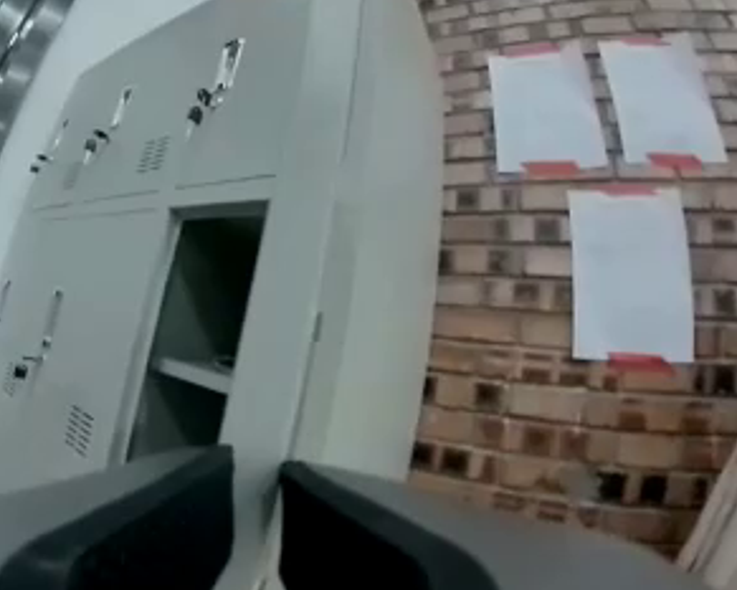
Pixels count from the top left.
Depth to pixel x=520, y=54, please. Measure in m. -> Approximately 0.802m.
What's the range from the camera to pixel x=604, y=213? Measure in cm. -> Close to 68.9cm.
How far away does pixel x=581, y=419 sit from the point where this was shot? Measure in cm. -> I'd estimate 63.9cm.
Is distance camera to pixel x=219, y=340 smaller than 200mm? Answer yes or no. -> no
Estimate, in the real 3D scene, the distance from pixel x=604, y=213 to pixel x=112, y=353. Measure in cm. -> Around 85.2cm.
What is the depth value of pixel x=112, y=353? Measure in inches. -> Roughly 17.4in.
